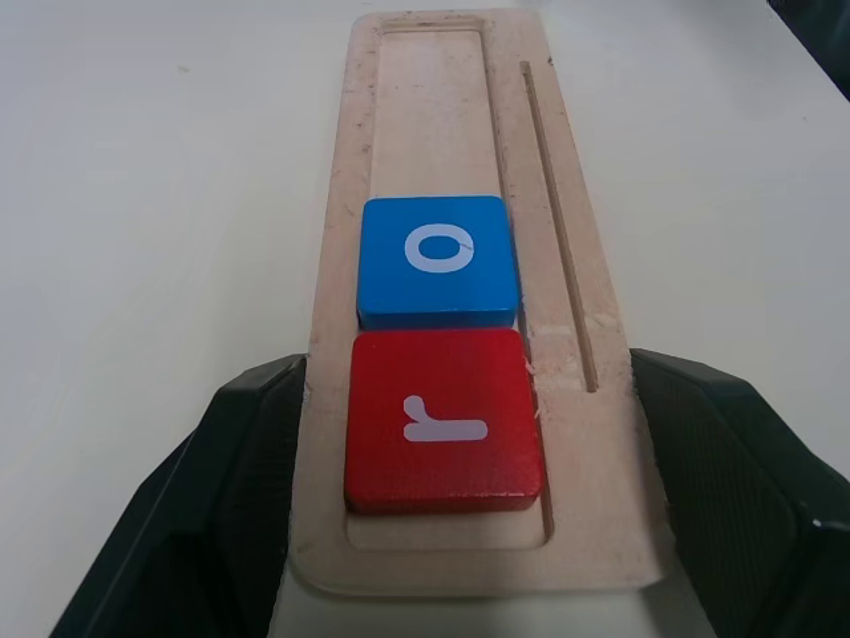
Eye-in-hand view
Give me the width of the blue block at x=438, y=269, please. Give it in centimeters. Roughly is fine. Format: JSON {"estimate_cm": 3}
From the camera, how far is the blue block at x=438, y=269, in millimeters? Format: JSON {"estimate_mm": 108}
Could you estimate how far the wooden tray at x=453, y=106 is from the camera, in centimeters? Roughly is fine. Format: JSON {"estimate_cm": 15}
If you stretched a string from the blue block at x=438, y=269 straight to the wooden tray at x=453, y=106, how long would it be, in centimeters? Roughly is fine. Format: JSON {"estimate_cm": 7}
